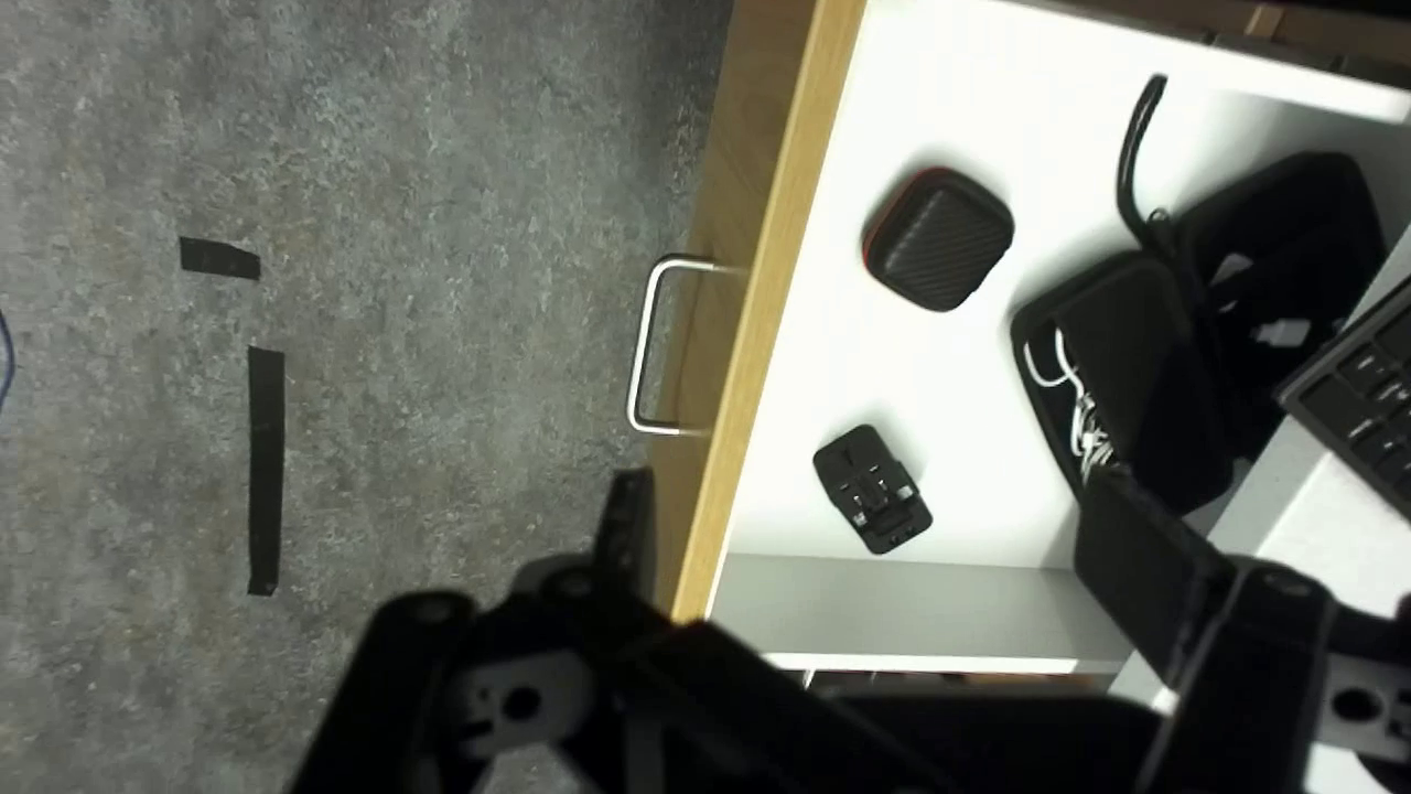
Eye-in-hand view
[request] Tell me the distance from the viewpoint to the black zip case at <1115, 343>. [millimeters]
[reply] 485 millimeters.
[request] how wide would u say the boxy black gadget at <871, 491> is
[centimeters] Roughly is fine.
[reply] roughly 5 centimeters
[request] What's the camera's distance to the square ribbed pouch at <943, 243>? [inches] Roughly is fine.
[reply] I'd say 18 inches.
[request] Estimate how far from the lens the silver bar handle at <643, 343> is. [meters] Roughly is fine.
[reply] Looks like 0.44 meters.
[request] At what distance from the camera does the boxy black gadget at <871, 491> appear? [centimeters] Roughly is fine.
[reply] Maybe 52 centimeters.
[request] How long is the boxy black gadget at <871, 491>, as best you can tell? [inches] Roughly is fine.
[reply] Maybe 3 inches.
